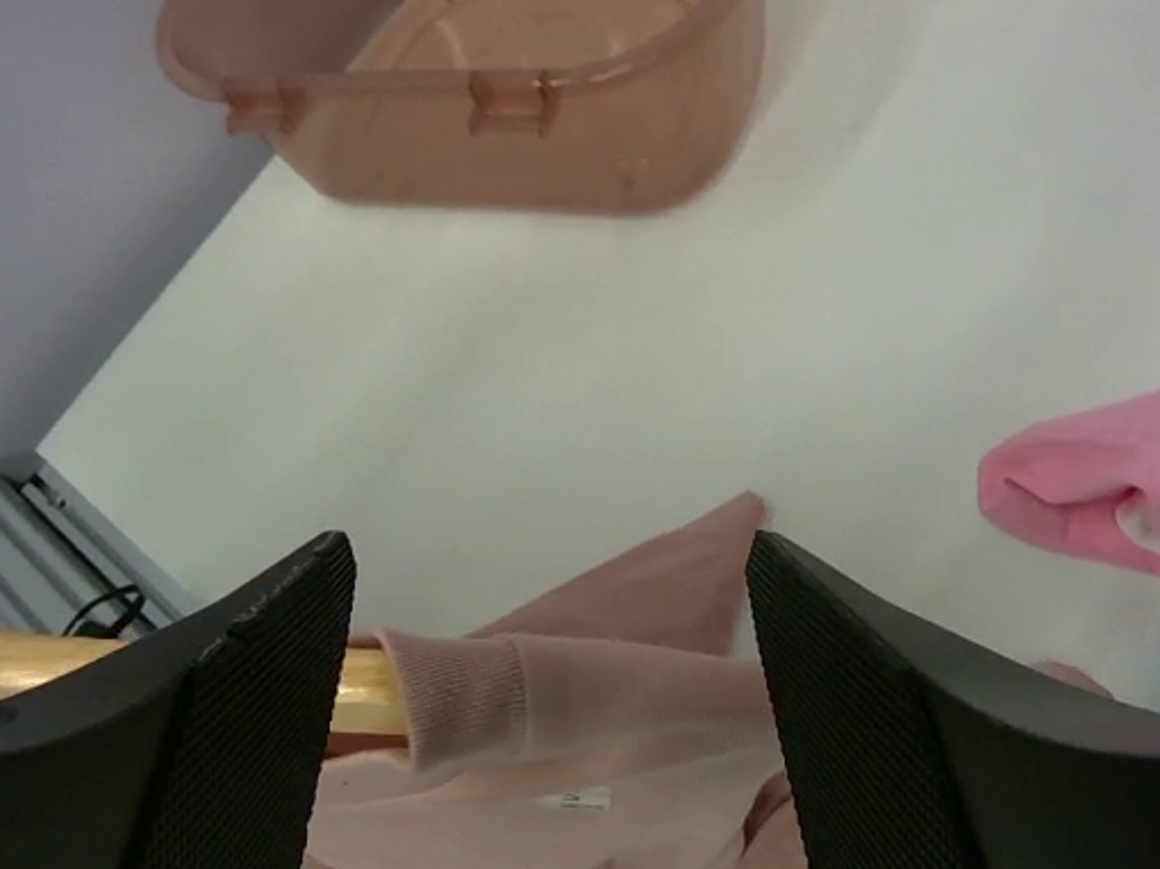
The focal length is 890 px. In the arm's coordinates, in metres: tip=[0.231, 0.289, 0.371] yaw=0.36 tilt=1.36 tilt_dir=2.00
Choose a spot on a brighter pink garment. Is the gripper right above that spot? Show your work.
Brighter pink garment: at (1156, 485)
Spot straight below the gripper: (782, 781)
Gap right in the image: about 0.184 m
Gap up in the image: about 0.107 m
Image right, in the arm's axes = (cos(yaw), sin(yaw)) = (cos(0.36), sin(0.36)) = (0.936, 0.352)
Image up, in the arm's axes = (-sin(yaw), cos(yaw)) = (-0.352, 0.936)
Move = gap right * image right + gap up * image up = 0.184 * (0.936, 0.352) + 0.107 * (-0.352, 0.936) = (0.135, 0.165) m
New position = tip + move = (0.231, 0.289) + (0.135, 0.165) = (0.366, 0.454) m
Length of the move = sqrt(0.135^2 + 0.165^2) = 0.213 m
Lined up (within 0.02 m)? 0.213 >= 0.02, so no
